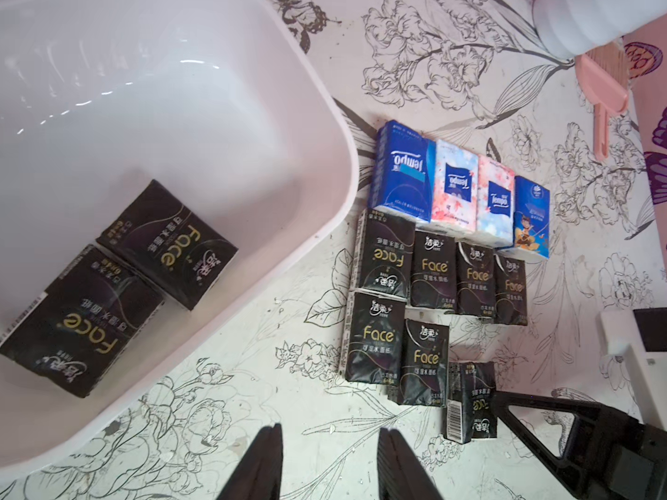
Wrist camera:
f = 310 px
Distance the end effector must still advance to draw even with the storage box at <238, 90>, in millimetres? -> 205
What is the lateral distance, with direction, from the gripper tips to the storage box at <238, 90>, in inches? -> left by 3
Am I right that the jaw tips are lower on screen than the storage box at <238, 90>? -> yes
